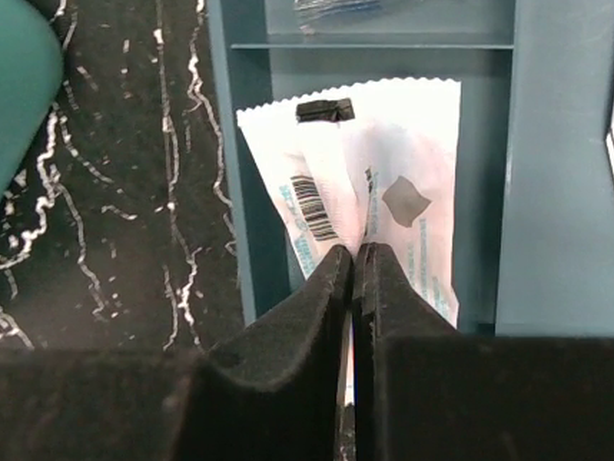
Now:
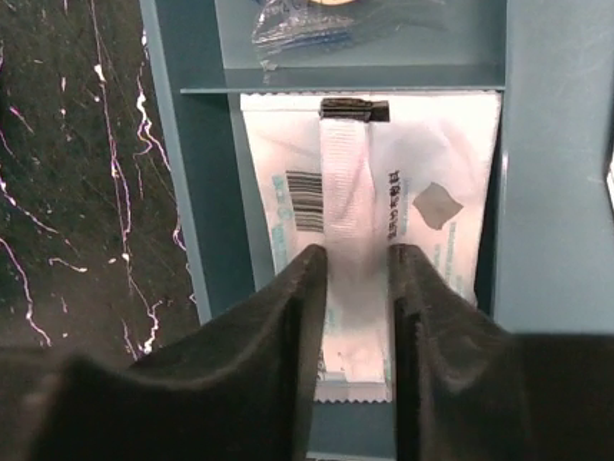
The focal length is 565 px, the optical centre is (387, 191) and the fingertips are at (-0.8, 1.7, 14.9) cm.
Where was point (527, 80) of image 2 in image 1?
[534, 49]
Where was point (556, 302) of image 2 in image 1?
[557, 260]
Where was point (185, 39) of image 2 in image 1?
[237, 2]
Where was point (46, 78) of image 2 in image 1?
[111, 40]
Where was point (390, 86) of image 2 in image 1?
[413, 52]
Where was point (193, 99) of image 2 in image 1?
[243, 55]
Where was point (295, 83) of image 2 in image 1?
[330, 46]
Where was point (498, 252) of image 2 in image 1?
[504, 214]
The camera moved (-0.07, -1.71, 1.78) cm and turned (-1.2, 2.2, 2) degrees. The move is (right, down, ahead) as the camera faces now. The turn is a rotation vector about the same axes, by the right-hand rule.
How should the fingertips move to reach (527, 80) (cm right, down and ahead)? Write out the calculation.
In image 1: (534, 49)
Lens distortion: small
Without the rotation = (534, 49) rotated by (1.2, -2.2, -2) degrees = (507, 33)
Disparity in y = 33 - 80 = -47 px
Pixels from centre = 33 - 191 = -158 px
Depth = (focal length · move down - pixels from centre · move ahead) / disparity = (565 · (-1.71) - (-158) · 1.78) / (-47) = (-966.15 - (-281.24)) / (-47) = -684.91 / (-47) = 14.6 cm
Right of the camera = (x - centre x) · depth / focal length = (527 - 387) · 14.6 / 565 = 3.6 cm
Down from the camera = (y - centre y) · depth / focal length = (80 - 191) · 14.6 / 565 = -2.9 cm
Offset = (right, down, depth) - fingertips = (3.6, -2.9, 14.6) - (-0.8, 1.7, 14.9) = (4.4, -4.6, -0.3) cm
Is that point where the fingertips would close? no
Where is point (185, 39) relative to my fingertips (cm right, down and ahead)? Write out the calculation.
In image 1: (237, 2)
Lens distortion: small
Without the rotation = (237, 2) rotated by (1.2, -2.2, -2) degrees = (205, -8)
Disparity in y = -8 - 39 = -47 px
Pixels from centre = -8 - 191 = -199 px
Depth = (focal length · move down - pixels from centre · move ahead) / disparity = (565 · (-1.71) - (-199) · 1.78) / (-47) = (-966.15 - (-354.22)) / (-47) = -611.93 / (-47) = 13.0 cm
Right of the camera = (x - centre x) · depth / focal length = (185 - 387) · 13.0 / 565 = -4.6 cm
Down from the camera = (y - centre y) · depth / focal length = (39 - 191) · 13.0 / 565 = -3.5 cm
Offset = (right, down, depth) - fingertips = (-4.6, -3.5, 13.0) - (-0.8, 1.7, 14.9) = (-3.8, -5.2, -1.9) cm
Is that point where the fingertips would close? no
